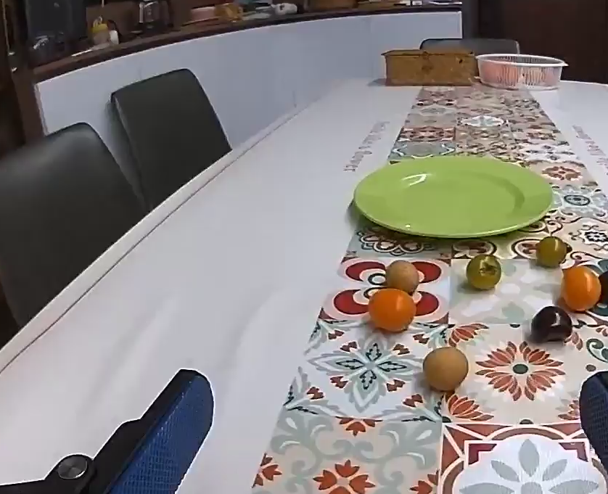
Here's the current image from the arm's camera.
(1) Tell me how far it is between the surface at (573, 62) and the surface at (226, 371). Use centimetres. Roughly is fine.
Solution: 265
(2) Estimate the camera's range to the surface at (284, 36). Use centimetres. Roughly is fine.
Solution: 207
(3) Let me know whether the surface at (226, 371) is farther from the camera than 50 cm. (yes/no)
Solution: no
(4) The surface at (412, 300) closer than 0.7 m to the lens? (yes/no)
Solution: yes
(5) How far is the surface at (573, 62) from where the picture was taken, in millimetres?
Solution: 2084
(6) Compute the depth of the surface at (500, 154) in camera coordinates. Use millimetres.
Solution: 602
